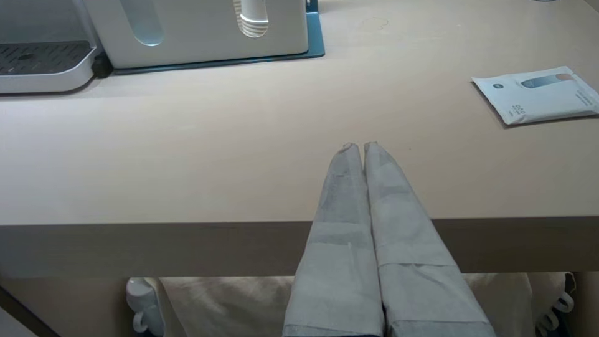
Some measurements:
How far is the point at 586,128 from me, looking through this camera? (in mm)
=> 416 mm.
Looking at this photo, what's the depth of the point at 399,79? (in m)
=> 0.519 m.
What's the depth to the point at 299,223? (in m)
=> 0.360 m.
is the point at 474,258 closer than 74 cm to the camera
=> Yep.
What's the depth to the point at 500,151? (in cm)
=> 40.2 cm.
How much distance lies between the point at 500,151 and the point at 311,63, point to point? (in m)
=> 0.283 m.
